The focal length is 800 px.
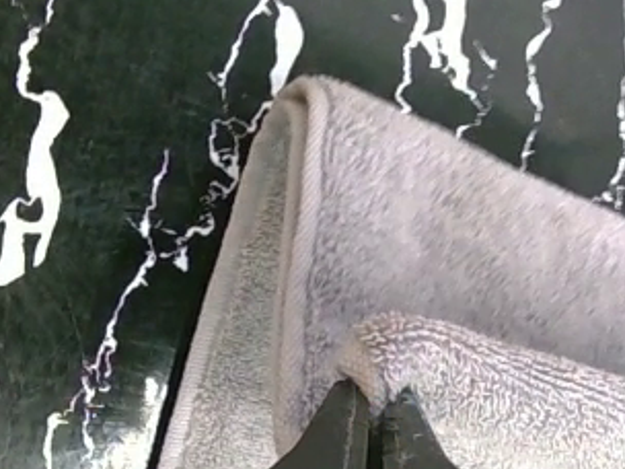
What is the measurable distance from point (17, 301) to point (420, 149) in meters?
0.113

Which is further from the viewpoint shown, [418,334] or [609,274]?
[609,274]

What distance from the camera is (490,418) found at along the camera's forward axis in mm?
150

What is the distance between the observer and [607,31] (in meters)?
0.295

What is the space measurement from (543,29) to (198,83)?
127 mm

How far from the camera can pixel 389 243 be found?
19.0 cm

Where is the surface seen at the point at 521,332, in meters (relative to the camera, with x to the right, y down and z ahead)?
(0.055, 0.026, 0.207)

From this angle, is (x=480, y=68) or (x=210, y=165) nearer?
(x=210, y=165)

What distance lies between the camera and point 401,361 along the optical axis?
0.142m

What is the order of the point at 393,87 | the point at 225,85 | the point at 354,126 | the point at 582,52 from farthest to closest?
the point at 582,52 → the point at 393,87 → the point at 225,85 → the point at 354,126

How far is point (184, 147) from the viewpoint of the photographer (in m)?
0.236

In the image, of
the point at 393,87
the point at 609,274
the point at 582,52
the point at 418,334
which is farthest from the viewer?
the point at 582,52

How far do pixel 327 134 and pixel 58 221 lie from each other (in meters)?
0.082

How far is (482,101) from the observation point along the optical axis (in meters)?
0.274

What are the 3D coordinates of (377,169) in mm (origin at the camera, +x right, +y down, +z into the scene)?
(16, -15, 193)

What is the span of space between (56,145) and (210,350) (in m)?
0.068

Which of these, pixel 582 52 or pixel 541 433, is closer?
pixel 541 433

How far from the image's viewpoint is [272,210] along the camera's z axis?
0.691 ft

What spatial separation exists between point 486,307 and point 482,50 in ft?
0.357

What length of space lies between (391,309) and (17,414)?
4.19 inches

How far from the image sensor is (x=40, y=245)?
0.221 metres

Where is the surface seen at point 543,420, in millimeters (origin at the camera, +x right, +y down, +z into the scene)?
(46, 37, 153)

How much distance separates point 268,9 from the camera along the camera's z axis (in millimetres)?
246
